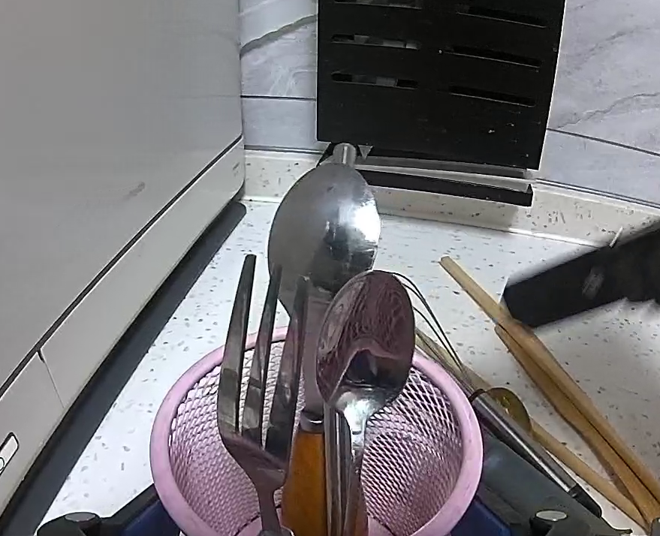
Say which is nearer to the lens: the black knife rack near (437, 7) or the chopsticks near (565, 397).
The chopsticks.
I want to know how far the black knife rack near (437, 7) is from the chopsticks near (565, 397).
25.0 centimeters.
Estimate the distance from the camera to the surface at (620, 160).
40.1 centimeters.
Which sits closer to the camera, the surface at (162, 62) or the surface at (401, 259), in this frame?
The surface at (162, 62).
What is the distance between the camera and the surface at (118, 91)?
25.0 centimeters.
Relative to the camera, is the surface at (628, 477) farther off than the surface at (444, 251)?
No.
How far is the surface at (620, 139) from me, looking through this camera?
39.3 centimeters.
